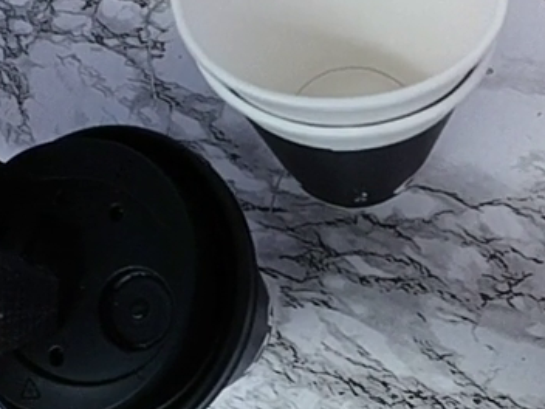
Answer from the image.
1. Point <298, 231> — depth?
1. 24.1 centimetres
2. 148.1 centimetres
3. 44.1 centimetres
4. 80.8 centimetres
1. 24.1 centimetres
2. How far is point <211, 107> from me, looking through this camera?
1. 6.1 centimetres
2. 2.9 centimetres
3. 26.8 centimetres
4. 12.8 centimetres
3. 26.8 centimetres
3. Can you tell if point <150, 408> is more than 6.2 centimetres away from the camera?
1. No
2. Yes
2. Yes
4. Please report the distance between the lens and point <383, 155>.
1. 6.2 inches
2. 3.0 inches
1. 6.2 inches
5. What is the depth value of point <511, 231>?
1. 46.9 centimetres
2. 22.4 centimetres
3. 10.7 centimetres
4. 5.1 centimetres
2. 22.4 centimetres
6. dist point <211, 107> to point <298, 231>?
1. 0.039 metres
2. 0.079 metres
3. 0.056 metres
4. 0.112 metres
2. 0.079 metres
